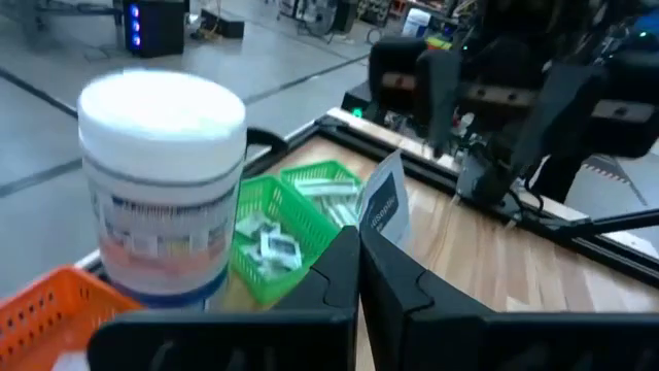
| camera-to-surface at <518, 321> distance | 3.5 cm |
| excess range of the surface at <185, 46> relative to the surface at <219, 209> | 342.5 cm |
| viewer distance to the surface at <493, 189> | 61.6 cm |
